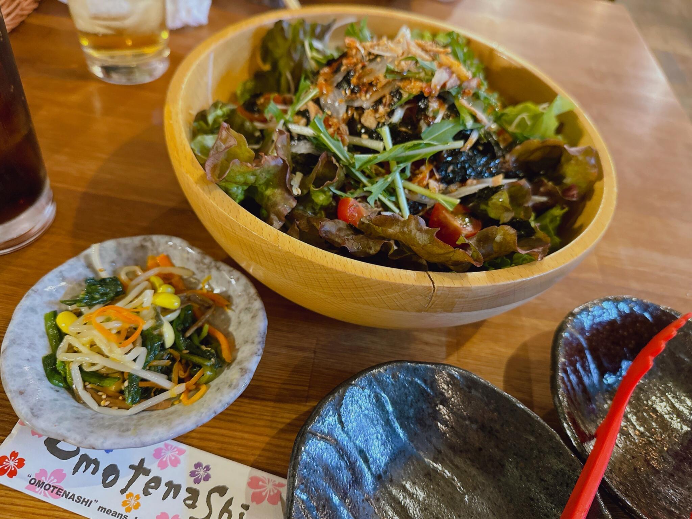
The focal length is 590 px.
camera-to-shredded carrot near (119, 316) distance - 0.27 m.
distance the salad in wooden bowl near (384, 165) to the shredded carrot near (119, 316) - 0.17 m.
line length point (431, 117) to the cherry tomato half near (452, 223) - 0.07 m.
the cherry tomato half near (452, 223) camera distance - 0.31 m.
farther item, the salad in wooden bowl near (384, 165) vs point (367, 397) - The salad in wooden bowl near (384, 165).
